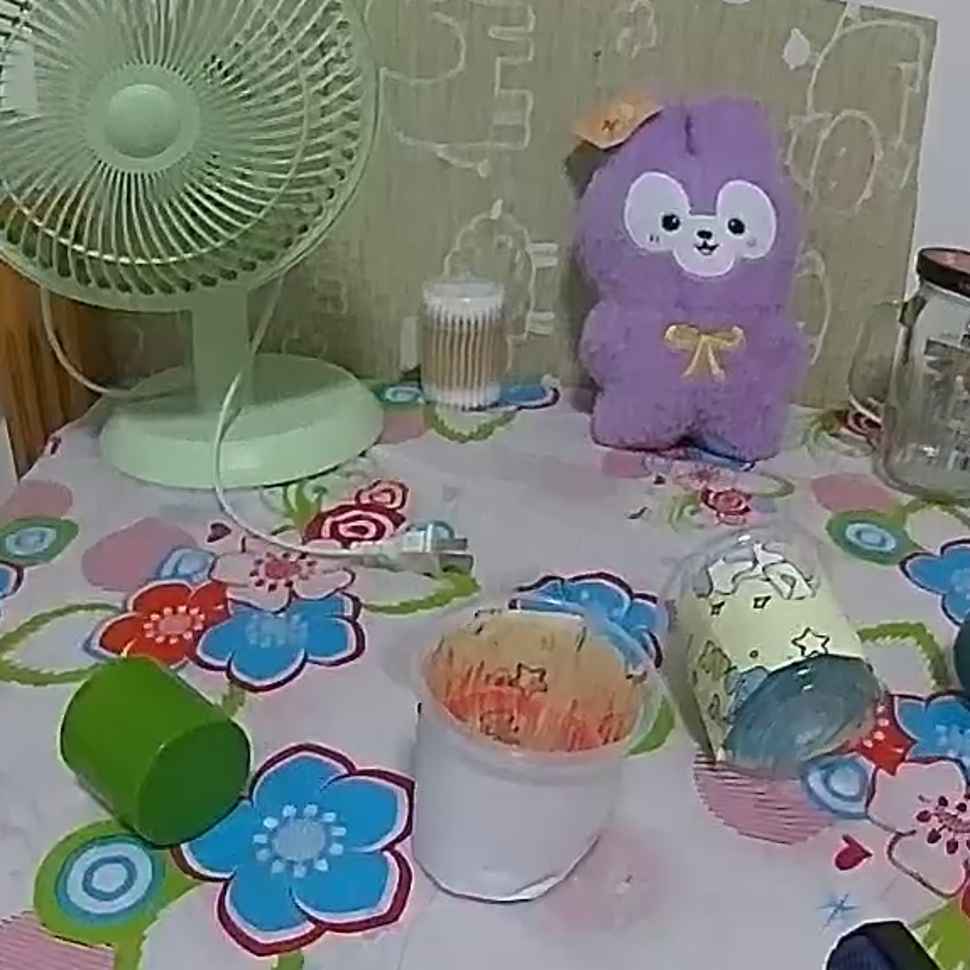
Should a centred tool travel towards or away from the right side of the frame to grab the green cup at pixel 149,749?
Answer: Away from.
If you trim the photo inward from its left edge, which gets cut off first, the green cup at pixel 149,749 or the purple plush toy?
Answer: The green cup.
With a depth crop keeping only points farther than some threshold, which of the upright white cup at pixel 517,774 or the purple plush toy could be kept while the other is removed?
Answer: The purple plush toy.
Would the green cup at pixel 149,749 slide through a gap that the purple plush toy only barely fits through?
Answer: Yes.
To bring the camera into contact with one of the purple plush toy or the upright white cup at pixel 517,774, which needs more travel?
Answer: The purple plush toy.
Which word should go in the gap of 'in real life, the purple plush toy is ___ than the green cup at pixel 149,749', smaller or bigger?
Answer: Bigger.
